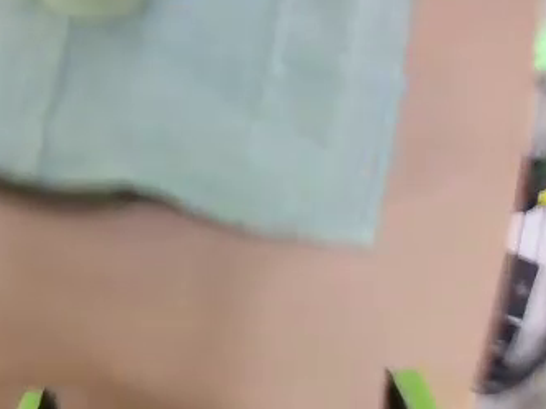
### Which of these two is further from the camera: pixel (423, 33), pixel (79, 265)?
pixel (423, 33)

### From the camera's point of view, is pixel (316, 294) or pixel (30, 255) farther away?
pixel (316, 294)

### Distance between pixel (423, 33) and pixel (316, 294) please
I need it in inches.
6.8

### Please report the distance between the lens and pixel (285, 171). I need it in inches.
11.9

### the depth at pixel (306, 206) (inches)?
12.0

